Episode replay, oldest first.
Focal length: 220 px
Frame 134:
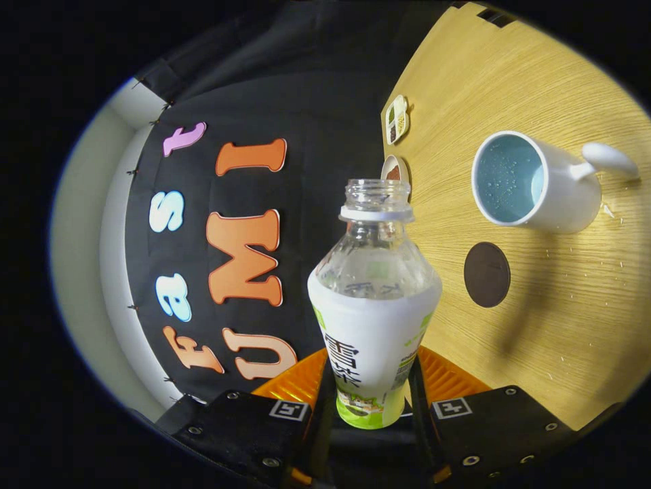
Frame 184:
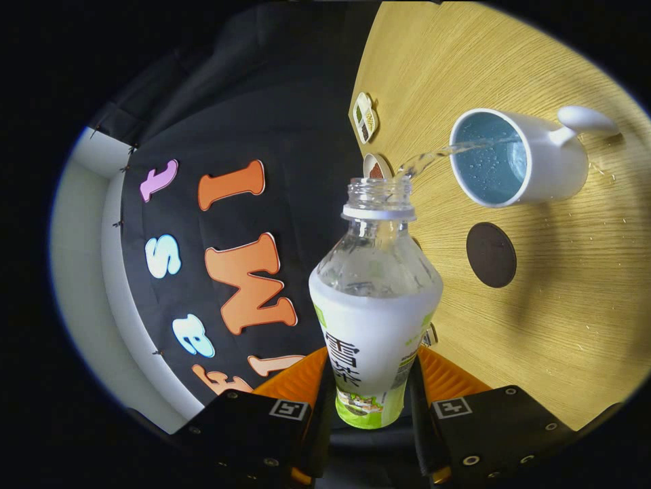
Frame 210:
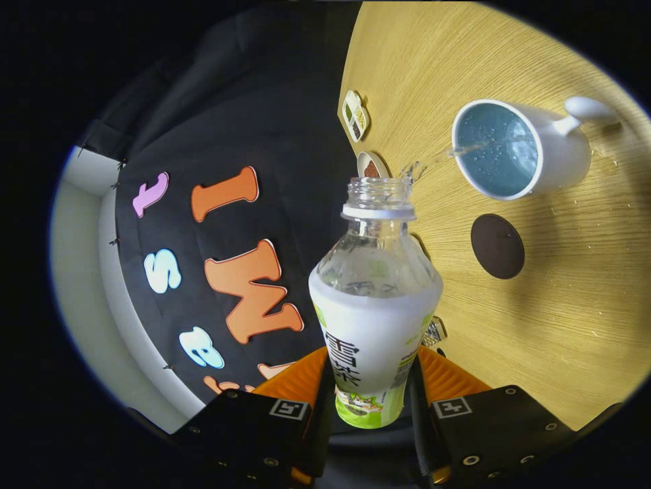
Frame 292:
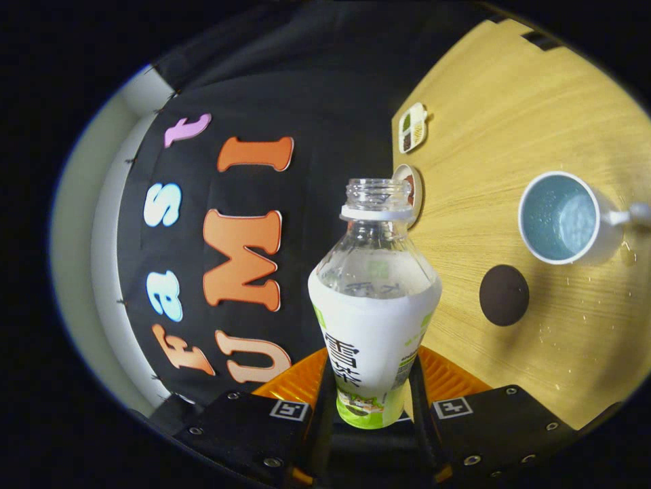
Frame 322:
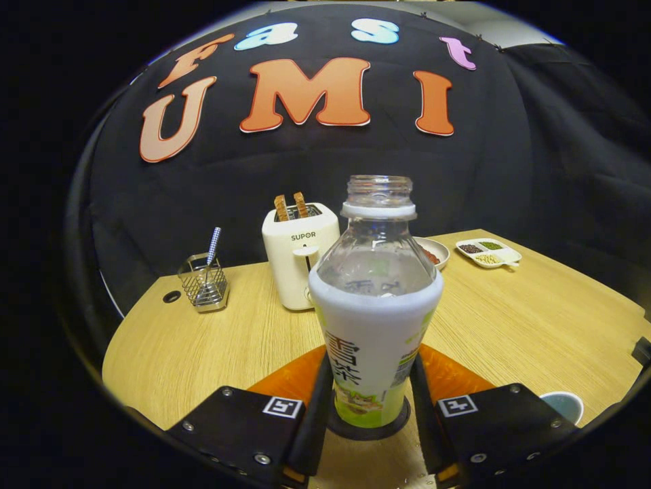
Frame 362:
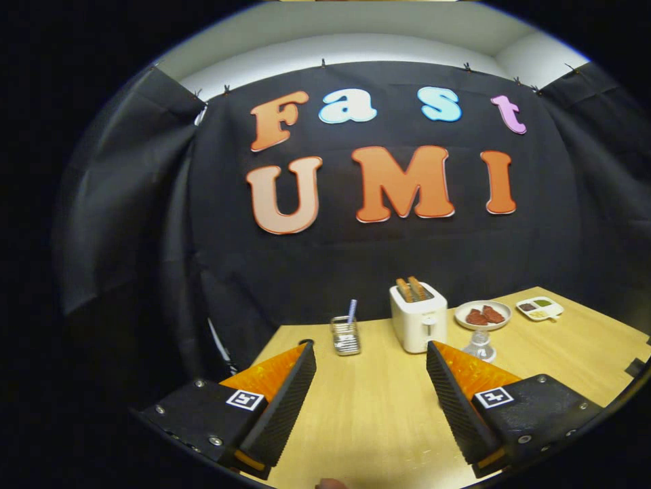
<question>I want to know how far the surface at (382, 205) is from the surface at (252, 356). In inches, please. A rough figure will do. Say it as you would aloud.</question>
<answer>thirty-five inches</answer>
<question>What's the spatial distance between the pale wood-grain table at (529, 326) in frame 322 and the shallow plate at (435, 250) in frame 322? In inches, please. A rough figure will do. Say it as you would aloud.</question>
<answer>thirteen inches</answer>
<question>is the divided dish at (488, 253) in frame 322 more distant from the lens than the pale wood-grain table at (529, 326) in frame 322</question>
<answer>yes</answer>
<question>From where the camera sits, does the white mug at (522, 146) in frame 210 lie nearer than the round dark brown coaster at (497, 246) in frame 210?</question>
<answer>yes</answer>
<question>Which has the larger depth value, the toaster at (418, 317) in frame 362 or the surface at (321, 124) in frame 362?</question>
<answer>the surface at (321, 124) in frame 362</answer>
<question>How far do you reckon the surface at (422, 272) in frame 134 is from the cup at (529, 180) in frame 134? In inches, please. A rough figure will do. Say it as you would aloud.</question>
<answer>nine inches</answer>
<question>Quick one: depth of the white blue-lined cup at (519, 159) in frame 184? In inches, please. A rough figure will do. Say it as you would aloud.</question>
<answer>six inches</answer>
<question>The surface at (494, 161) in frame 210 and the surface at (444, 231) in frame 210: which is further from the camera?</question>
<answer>the surface at (444, 231) in frame 210</answer>
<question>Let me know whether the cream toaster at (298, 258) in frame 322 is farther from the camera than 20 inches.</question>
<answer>no</answer>
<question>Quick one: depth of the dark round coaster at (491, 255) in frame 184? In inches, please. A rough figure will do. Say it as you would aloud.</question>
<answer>ten inches</answer>
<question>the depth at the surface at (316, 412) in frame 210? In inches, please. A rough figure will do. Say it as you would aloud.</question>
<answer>three inches</answer>
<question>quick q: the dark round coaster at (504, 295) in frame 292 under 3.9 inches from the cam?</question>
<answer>no</answer>
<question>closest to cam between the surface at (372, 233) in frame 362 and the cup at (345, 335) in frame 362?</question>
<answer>the cup at (345, 335) in frame 362</answer>
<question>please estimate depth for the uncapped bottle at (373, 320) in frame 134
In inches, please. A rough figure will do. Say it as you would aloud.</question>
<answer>three inches</answer>
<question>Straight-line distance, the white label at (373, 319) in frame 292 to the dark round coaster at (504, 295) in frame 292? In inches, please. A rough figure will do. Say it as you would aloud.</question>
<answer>twelve inches</answer>
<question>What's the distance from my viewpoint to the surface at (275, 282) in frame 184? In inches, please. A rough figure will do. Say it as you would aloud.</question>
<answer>twenty-nine inches</answer>
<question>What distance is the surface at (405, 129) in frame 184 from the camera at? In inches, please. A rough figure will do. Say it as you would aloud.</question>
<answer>sixteen inches</answer>
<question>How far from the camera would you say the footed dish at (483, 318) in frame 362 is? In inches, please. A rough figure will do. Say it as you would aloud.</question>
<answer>twenty-one inches</answer>
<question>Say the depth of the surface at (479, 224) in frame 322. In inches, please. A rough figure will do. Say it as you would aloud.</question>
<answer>twenty-nine inches</answer>
